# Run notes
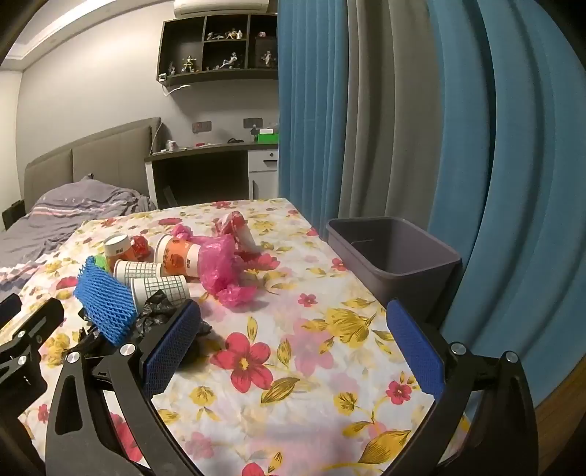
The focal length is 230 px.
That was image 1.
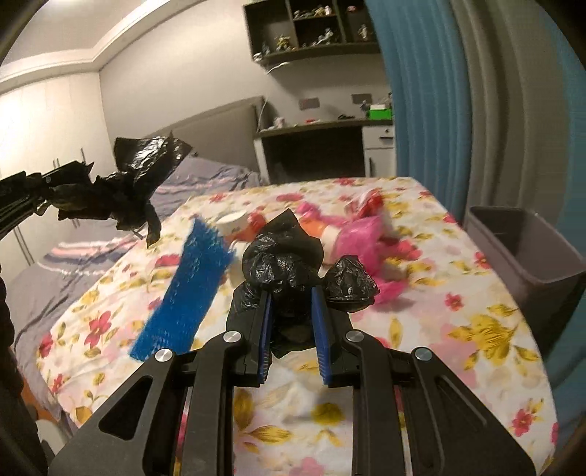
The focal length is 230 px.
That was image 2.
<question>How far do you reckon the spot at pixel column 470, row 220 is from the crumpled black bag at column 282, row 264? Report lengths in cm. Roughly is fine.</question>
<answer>38 centimeters.</answer>
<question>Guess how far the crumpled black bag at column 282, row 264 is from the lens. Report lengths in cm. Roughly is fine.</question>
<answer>13 centimeters.</answer>
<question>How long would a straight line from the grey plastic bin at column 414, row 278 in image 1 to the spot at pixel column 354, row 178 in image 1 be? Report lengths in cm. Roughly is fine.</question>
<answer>37 centimeters.</answer>
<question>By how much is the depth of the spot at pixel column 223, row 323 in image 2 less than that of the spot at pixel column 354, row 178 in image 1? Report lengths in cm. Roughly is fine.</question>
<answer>33 centimeters.</answer>
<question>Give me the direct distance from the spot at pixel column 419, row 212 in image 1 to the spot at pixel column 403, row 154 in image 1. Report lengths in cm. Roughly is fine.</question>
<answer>15 centimeters.</answer>
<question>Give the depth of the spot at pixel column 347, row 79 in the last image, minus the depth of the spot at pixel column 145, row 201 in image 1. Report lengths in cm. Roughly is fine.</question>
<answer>22 centimeters.</answer>
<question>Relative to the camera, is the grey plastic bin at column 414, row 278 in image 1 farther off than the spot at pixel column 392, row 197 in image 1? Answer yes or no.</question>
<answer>No.</answer>
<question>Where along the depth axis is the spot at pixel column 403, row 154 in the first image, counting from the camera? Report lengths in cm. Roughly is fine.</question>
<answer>47 centimeters.</answer>
